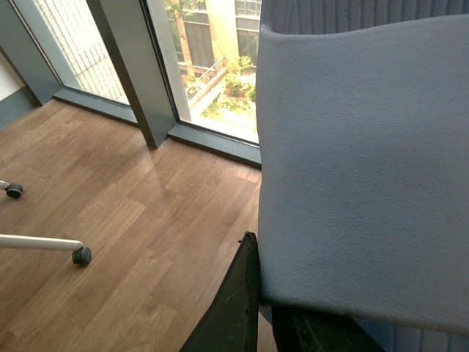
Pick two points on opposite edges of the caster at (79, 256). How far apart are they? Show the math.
Physical span ≈ 5.6 cm
Edges: (72, 256), (91, 256)
Apparent span = 91 − 72 = 19 px
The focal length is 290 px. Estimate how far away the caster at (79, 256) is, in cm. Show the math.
Distance from the camera = focal length × physical span ÷ apparent span = 290 × 5.6 ÷ 19 = 85.5 cm
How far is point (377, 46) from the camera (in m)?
0.071
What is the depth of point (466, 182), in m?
0.060
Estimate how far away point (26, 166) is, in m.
1.271
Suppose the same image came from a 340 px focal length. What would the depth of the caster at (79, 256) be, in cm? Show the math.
Distance from the camera = focal length × physical span ÷ apparent span = 340 × 5.6 ÷ 19 = 100.2 cm
